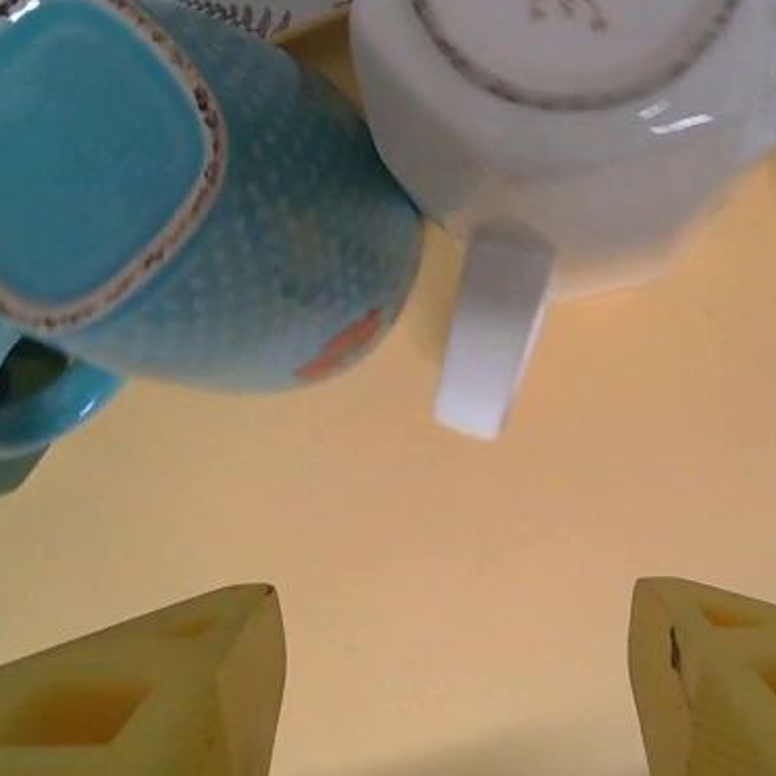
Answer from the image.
To reach where the white mug at x=577, y=19 sits, must the tray at x=650, y=437 move closer to the camera or farther from the camera?
closer
Which way — left or right — should the gripper slide to avoid the white mug at x=577, y=19?
left
Toward which side edge of the image should the tray at x=650, y=437 be moved to line up with the gripper?
left
Should the gripper go down or up in the frame to widen its gap from the white mug at x=577, y=19?
down
